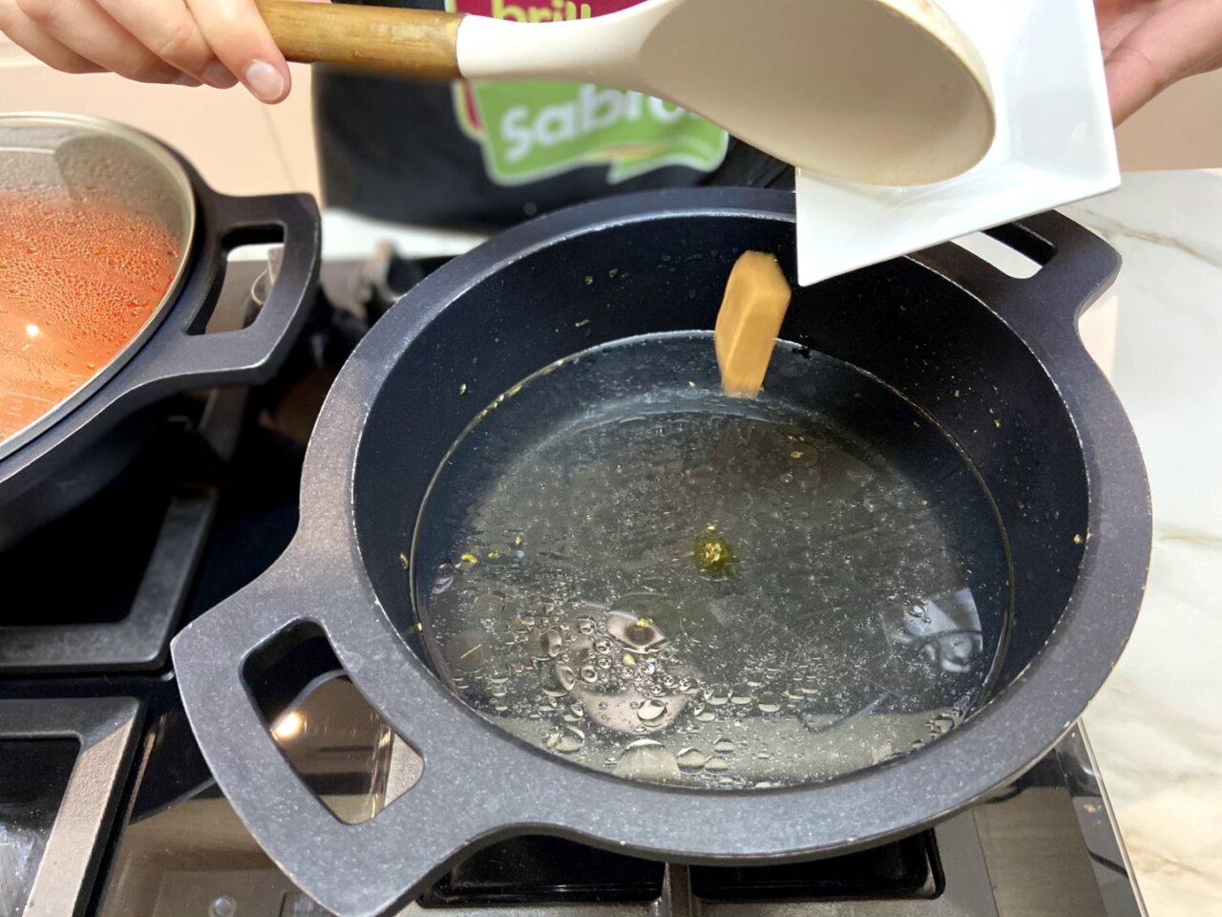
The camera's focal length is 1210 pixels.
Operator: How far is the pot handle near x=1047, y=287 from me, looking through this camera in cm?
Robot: 46.6 cm
